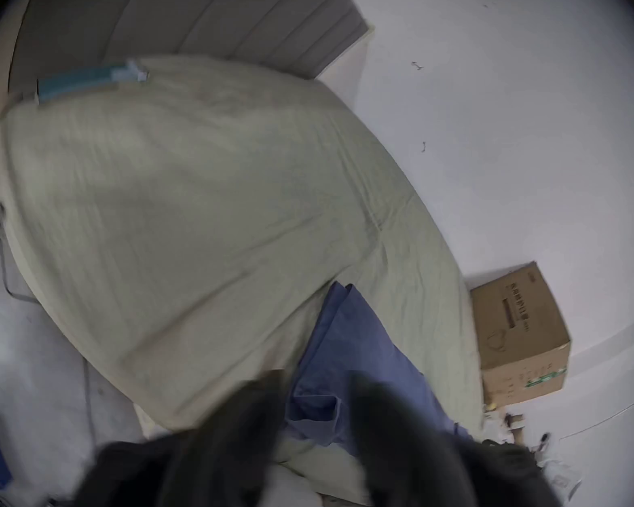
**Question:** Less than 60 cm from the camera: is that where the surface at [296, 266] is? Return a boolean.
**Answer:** True

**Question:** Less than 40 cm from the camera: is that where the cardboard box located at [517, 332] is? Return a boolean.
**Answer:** False

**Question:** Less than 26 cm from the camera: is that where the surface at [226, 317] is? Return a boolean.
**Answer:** True

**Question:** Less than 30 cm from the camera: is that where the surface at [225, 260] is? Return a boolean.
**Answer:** True

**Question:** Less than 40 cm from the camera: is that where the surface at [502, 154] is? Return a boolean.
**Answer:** False

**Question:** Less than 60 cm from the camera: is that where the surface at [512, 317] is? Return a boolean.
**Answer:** False

